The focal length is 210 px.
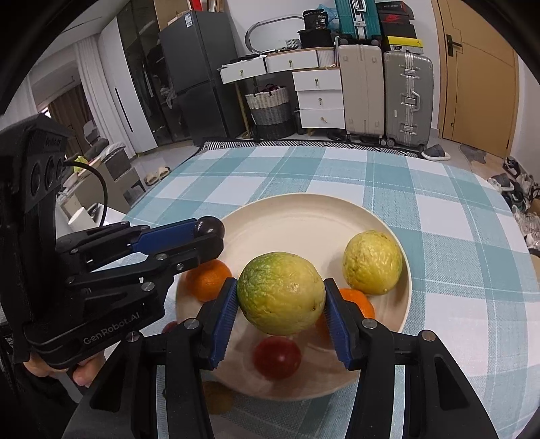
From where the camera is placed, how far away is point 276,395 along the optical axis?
104mm

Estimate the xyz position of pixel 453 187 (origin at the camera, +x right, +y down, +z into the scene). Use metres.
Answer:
(0.284, -0.075, 0.243)

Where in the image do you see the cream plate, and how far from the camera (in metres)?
(304, 216), 0.240 metres

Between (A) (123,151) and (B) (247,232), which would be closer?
(B) (247,232)

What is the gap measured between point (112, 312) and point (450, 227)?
0.324 meters

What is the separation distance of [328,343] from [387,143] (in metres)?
1.680

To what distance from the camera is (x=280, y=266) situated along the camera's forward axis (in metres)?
0.108

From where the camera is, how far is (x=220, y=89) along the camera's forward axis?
1.556 m

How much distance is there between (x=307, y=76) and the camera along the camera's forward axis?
4.225 ft

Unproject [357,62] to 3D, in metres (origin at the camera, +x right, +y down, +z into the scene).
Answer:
(0.579, -1.271, 1.069)

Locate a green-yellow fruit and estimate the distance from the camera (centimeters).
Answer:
[281, 293], 10.1 centimeters

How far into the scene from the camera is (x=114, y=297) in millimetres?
70

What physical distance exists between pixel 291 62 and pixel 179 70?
1.162 m

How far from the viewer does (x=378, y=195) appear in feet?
0.850

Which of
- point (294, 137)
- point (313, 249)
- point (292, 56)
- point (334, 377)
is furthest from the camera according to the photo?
point (294, 137)

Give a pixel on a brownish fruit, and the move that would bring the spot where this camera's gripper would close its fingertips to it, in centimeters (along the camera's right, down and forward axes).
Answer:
(218, 398), offset (-4.5, 8.2, -2.2)

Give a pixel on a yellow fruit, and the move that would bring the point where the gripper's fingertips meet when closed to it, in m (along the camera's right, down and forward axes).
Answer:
(373,262), offset (0.065, -0.016, 0.005)

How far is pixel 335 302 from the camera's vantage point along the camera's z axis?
0.097 meters

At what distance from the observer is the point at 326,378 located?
0.380 feet

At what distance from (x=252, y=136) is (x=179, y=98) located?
966 mm

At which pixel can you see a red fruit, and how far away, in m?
[277,358], 0.117 m

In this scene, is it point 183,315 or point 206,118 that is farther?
point 206,118
